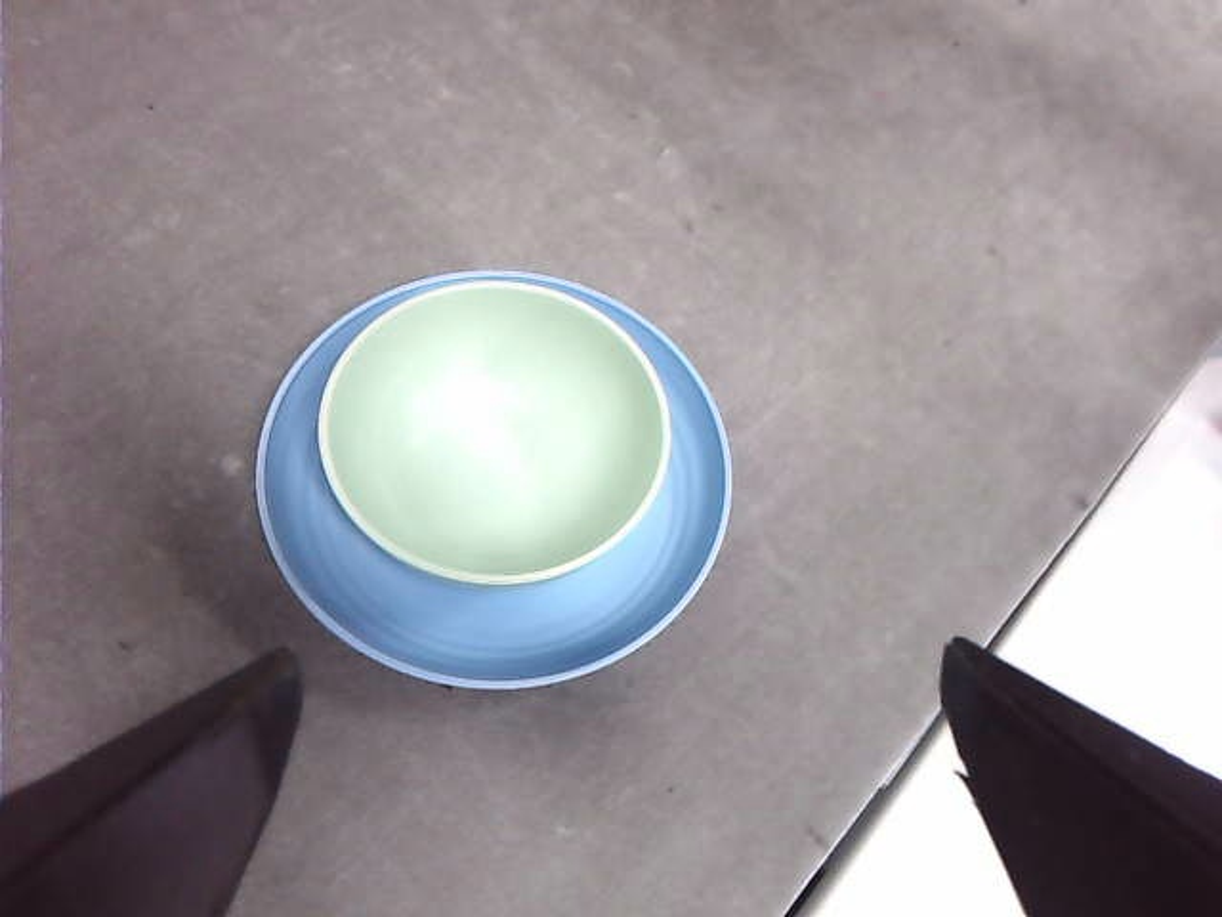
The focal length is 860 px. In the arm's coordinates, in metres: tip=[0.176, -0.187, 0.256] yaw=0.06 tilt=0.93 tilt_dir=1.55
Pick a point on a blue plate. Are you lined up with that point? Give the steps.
Blue plate: pixel (447, 631)
Spot straight below the gripper: (559, 879)
Error right in the image ≈ -0.049 m
Error up in the image ≈ 0.088 m
Image right, in the arm's axes = (cos(yaw), sin(yaw)) = (cos(0.06), sin(0.06)) = (0.998, 0.060)
Image up, in the arm's axes = (-sin(yaw), cos(yaw)) = (-0.060, 0.998)
Move = error right · image right + error up · image up = -0.049 · (0.998, 0.060) + 0.088 · (-0.060, 0.998) = (-0.054, 0.085) m
Target = tip + move = (0.176, -0.187) + (-0.054, 0.085) = (0.122, -0.102) m
Length of the move = √((-0.054)² + 0.085²) = 0.101 m
Lined up (within 0.02 m)? 0.101 ≥ 0.02, so no
